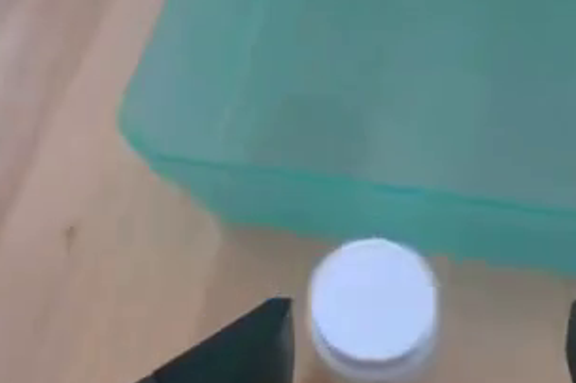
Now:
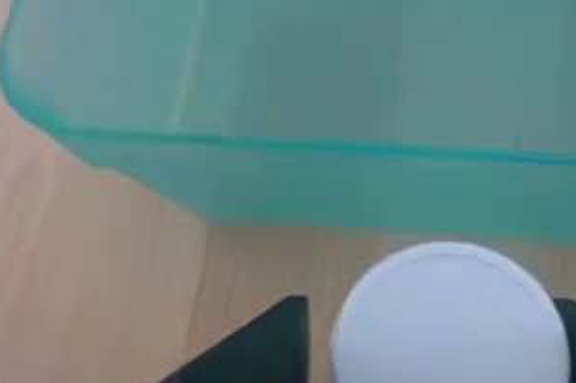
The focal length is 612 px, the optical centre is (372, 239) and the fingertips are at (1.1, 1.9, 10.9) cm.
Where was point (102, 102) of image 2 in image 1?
[174, 137]
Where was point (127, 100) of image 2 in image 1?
[188, 137]
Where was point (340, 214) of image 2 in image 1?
[317, 223]
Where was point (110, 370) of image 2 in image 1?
[147, 331]
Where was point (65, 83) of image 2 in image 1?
[155, 125]
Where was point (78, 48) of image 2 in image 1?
[165, 104]
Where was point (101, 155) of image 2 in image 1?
[170, 173]
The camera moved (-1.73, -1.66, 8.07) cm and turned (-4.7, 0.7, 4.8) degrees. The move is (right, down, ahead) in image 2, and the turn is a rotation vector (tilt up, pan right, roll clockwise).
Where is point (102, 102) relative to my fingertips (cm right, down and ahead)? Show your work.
Match in image 1: (174, 137)
Lens distortion: small
Corrected for the turn = (174, 137) rotated by (4.7, -0.7, -4.8) degrees = (152, 102)
Disparity in x = 152 - 102 = 50 px
Pixels from centre = 152 - 372 = -220 px
Depth = (focal length * move right - pixels from centre * move ahead) / disparity = (612 * (-1.73) - (-220) * 8.07) / 50 = (-1058.76 - (-1775.4)) / 50 = 716.64 / 50 = 14.3 cm
Right of the camera = (x - centre x) * depth / focal length = (102 - 372) * 14.3 / 612 = -6.3 cm
Down from the camera = (y - centre y) * depth / focal length = (102 - 239) * 14.3 / 612 = -3.2 cm
From the fingertips = (right, down, depth) - fingertips = (-6.3, -3.2, 14.3) - (1.1, 1.9, 10.9) = (-7.4, -5.1, 3.4) cm
If I closed now, would that point be between the fingertips? no
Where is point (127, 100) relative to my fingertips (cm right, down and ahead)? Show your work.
Match in image 1: (188, 137)
Lens distortion: small
Corrected for the turn = (188, 137) rotated by (4.7, -0.7, -4.8) degrees = (167, 101)
Disparity in x = 167 - 127 = 40 px
Pixels from centre = 167 - 372 = -205 px
Depth = (focal length * move right - pixels from centre * move ahead) / disparity = (612 * (-1.73) - (-205) * 8.07) / 40 = (-1058.76 - (-1654.35)) / 40 = 595.59 / 40 = 14.9 cm
Right of the camera = (x - centre x) * depth / focal length = (127 - 372) * 14.9 / 612 = -6.0 cm
Down from the camera = (y - centre y) * depth / focal length = (100 - 239) * 14.9 / 612 = -3.4 cm
From the fingertips = (right, down, depth) - fingertips = (-6.0, -3.4, 14.9) - (1.1, 1.9, 10.9) = (-7.1, -5.3, 4.0) cm
If I closed now, would that point be between the fingertips? no
